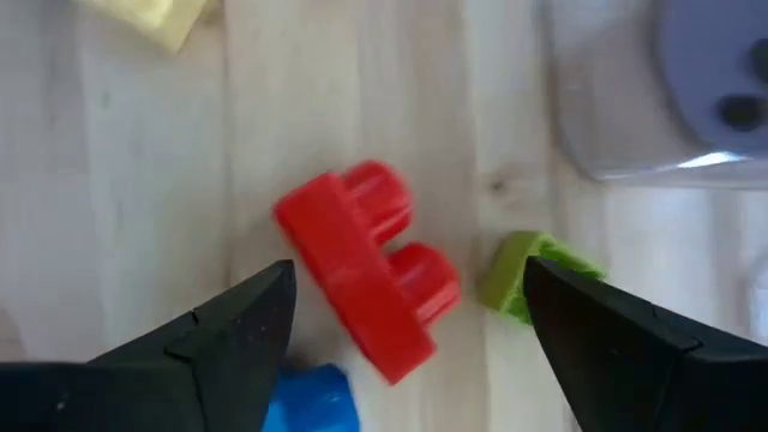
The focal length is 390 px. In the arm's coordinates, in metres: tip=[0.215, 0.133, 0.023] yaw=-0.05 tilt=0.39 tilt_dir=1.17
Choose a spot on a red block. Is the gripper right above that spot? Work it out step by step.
Red block: pixel (365, 270)
Going straight down, the gripper lands at: (409, 273)
Gap right in the picture ≈ -0.015 m
Gap up in the picture ≈ 0.002 m
Picture right, in the arm's axes = (cos(yaw), sin(yaw)) = (cos(-0.05), sin(-0.05)) = (0.999, -0.050)
Picture up, in the arm's axes = (-sin(yaw), cos(yaw)) = (0.050, 0.999)
Move = gap right × picture right + gap up × picture up = -0.015 × (0.999, -0.050) + 0.002 × (0.050, 0.999) = (-0.015, 0.003) m
New position = tip + move = (0.215, 0.133) + (-0.015, 0.003) = (0.200, 0.136) m
Length of the move = √((-0.015)² + 0.003²) = 0.015 m
Lined up (within 0.02 m)? 0.015 < 0.02, so yes
